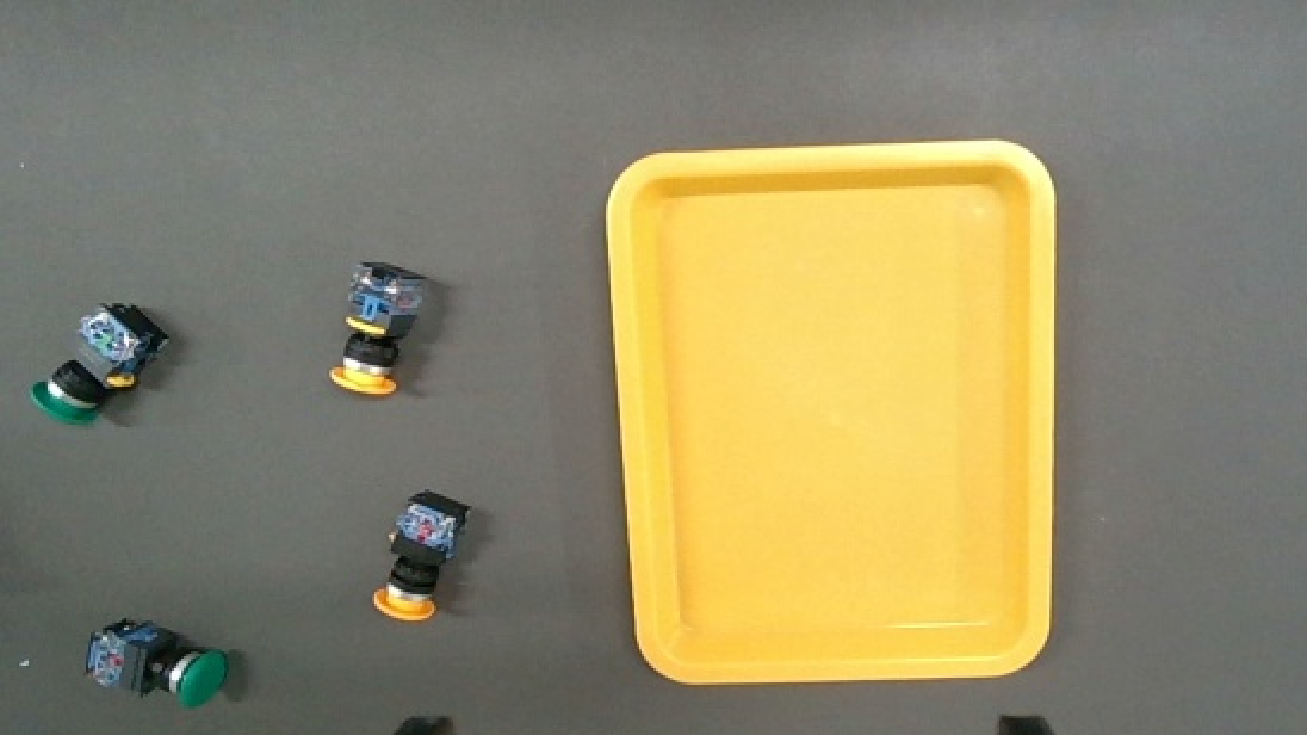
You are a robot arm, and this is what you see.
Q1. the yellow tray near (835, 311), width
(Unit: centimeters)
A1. 26.5 cm.

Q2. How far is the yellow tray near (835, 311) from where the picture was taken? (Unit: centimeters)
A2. 58.2 cm.

